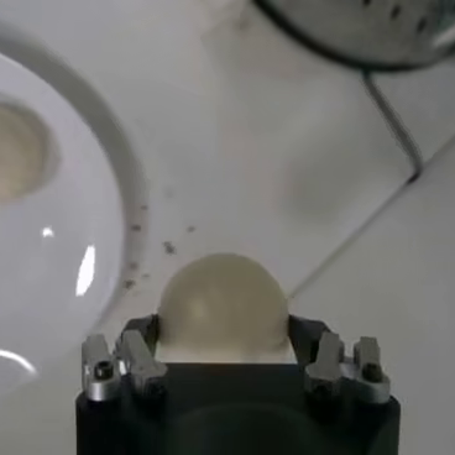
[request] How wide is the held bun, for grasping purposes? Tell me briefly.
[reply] Width-wise, the held bun comes in at 7.2cm.
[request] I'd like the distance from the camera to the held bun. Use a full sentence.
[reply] The distance between the camera and the held bun comes out to 22.9cm.
